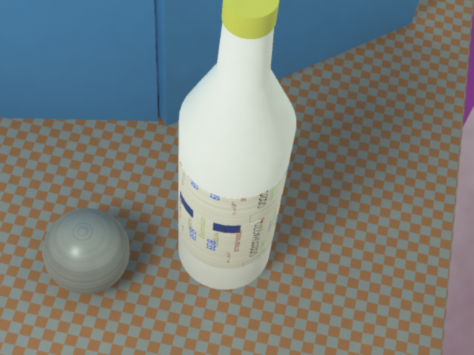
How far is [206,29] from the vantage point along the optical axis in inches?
26.93

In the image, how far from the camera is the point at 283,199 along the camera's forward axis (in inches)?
29.20

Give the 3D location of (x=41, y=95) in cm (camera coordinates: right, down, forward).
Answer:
(-16.8, -7.0, 74.0)

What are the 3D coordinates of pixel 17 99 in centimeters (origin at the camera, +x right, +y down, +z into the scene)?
(-19.0, -6.8, 74.4)

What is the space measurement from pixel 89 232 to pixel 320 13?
0.282m

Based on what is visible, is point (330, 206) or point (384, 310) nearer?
point (384, 310)

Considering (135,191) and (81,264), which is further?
(135,191)

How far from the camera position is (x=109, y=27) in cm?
66.5

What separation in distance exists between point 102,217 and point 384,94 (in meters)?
0.304

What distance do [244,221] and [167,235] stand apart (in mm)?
138

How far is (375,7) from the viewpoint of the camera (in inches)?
31.11

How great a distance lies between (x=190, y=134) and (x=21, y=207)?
0.244 metres

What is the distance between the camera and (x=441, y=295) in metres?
0.704

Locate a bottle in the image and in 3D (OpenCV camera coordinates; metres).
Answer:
(234, 153), at (-0.002, -0.015, 0.529)

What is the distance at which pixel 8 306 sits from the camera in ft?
2.220

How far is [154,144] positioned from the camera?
2.502 feet

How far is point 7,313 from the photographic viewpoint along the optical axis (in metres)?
0.674
